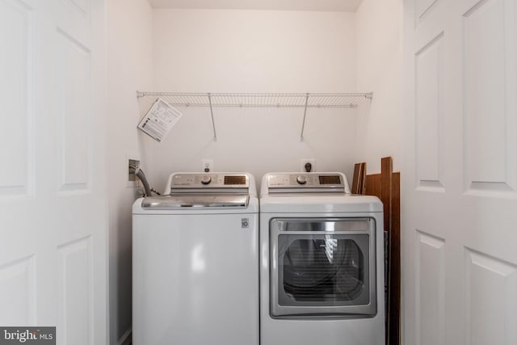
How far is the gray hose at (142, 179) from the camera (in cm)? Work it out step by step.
Opposite edges: (135, 167), (151, 196)
Actual size ≈ 20.0 cm
Apparent size = √((151 - 135)² + (196 - 167)²) = 33 px
Focal length ≈ 310 px
Depth = focal length · actual size / apparent size = 310 · 20.0 / 33 = 187.9 cm
